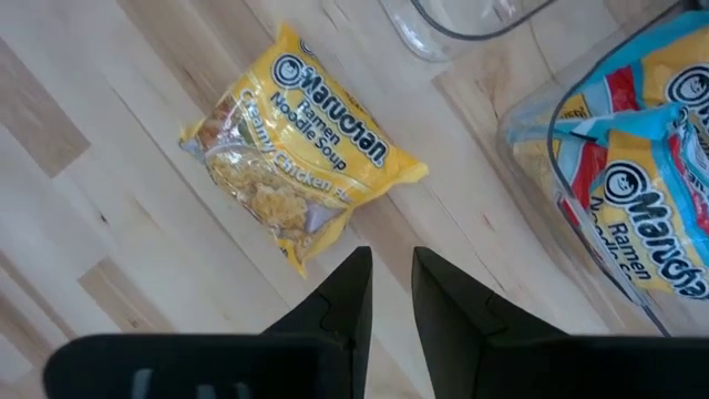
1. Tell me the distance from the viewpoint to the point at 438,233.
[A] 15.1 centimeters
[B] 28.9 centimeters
B
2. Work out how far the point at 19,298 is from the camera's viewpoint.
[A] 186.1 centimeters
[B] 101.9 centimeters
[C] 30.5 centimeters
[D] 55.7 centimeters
C
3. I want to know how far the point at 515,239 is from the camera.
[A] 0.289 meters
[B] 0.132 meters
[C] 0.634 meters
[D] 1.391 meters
A
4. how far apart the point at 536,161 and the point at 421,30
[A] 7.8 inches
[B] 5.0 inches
B
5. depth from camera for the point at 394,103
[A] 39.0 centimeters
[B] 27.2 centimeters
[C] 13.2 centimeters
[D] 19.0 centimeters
B
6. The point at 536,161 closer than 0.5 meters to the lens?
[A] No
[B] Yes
B
